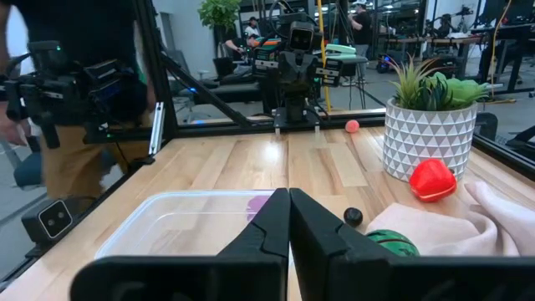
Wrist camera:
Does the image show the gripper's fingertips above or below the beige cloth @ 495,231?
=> Above.
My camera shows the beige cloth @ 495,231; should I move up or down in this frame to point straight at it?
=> Down.
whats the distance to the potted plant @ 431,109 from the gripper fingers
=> 39.4 cm.
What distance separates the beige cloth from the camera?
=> 28.5 cm.
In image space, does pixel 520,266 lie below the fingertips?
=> Yes.
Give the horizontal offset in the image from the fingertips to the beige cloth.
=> Right: 23.2 cm.
